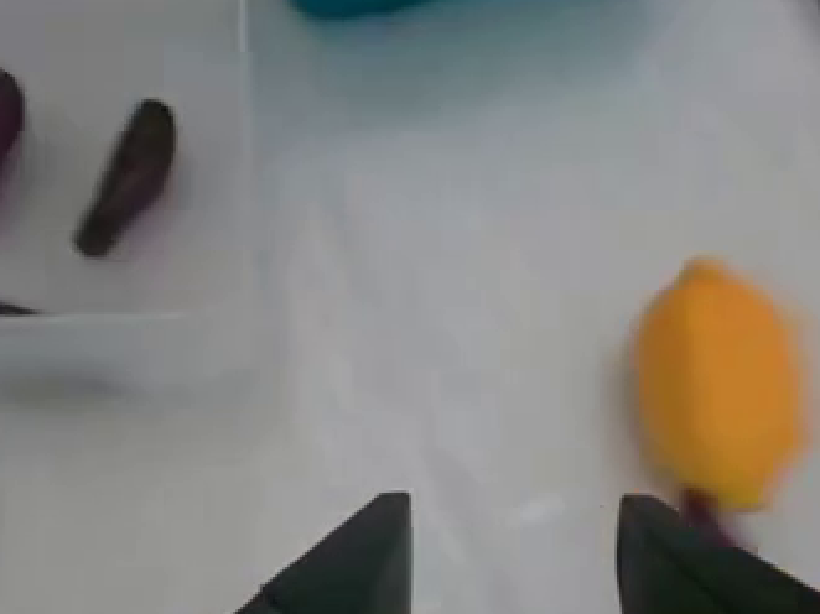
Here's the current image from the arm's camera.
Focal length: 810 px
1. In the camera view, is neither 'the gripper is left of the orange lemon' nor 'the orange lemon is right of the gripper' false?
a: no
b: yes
b
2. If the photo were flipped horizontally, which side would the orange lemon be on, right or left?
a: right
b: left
b
